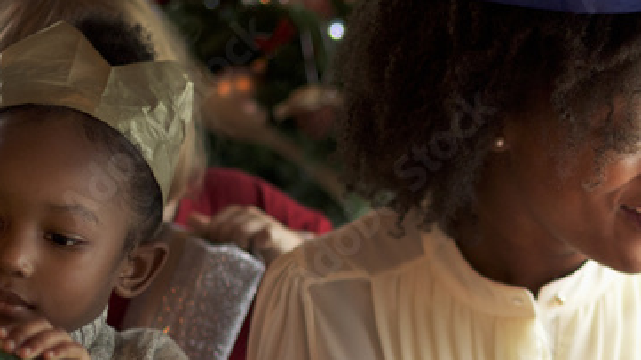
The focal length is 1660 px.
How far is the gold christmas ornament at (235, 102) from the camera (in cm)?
308.9
